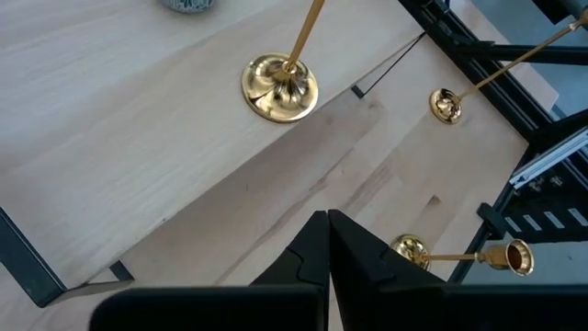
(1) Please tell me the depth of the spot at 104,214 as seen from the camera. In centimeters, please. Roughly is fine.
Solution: 19 cm
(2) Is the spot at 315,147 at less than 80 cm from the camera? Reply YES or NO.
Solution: YES
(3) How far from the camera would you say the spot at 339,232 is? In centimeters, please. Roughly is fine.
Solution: 9 cm
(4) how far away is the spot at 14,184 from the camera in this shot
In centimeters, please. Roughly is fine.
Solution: 18 cm
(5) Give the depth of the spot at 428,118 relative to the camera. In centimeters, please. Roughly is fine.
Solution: 50 cm
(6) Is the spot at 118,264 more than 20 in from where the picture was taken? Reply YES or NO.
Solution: NO
